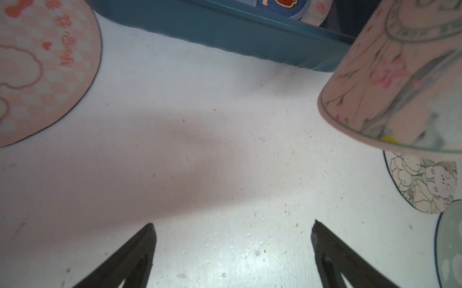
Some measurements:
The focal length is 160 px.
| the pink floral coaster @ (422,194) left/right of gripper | right |
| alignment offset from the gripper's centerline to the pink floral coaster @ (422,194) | right by 11.8 in, down by 3.7 in |
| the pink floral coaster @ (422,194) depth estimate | 9.9 in |
